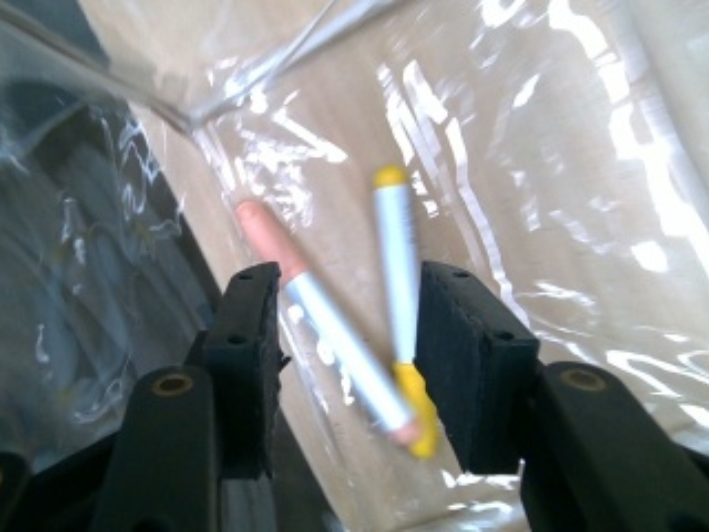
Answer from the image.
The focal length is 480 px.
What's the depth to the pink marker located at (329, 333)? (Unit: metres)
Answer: 0.239m
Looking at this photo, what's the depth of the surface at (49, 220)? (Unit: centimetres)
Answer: 27.8cm
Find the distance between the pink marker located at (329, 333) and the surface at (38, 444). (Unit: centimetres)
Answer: 15.5cm
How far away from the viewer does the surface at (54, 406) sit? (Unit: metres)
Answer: 0.236m
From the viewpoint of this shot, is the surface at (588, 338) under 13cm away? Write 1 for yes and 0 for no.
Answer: 0
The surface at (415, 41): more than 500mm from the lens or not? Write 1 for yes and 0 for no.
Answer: 0
